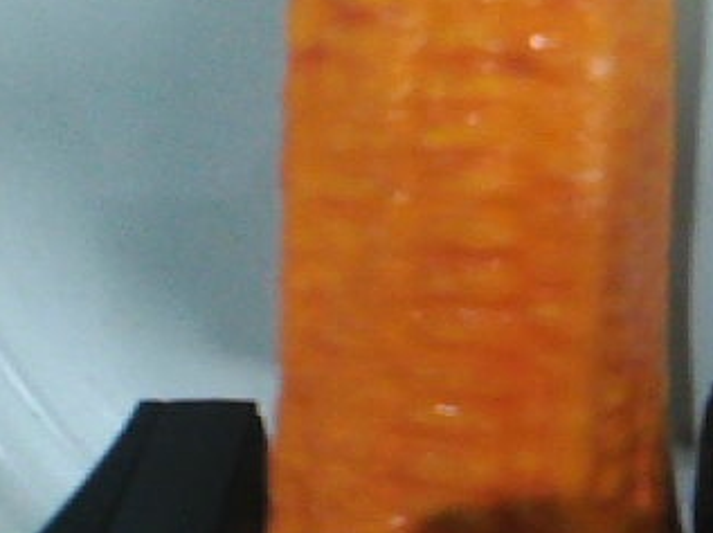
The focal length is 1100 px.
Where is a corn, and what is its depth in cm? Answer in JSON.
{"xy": [473, 223], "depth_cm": 9.2}
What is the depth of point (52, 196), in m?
0.151
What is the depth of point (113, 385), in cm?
15.3
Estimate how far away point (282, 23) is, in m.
0.138
